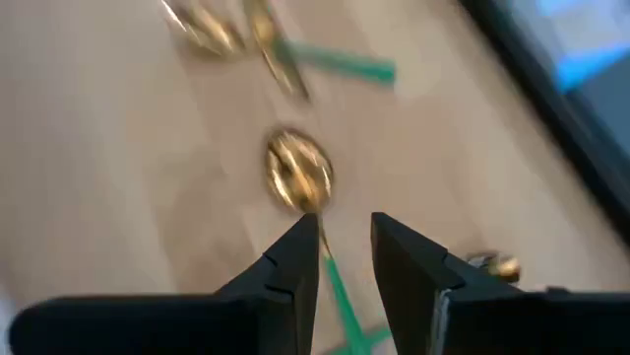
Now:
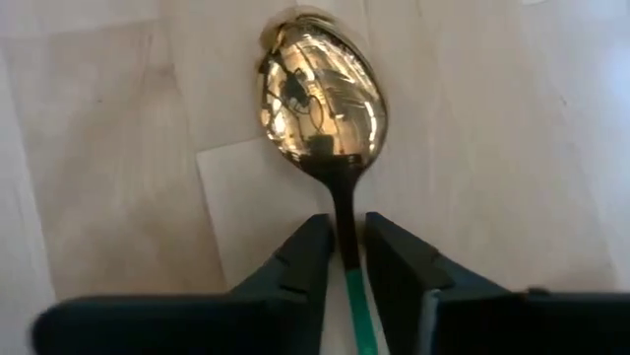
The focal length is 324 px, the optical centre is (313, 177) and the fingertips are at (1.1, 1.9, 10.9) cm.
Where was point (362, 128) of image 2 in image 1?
[320, 180]
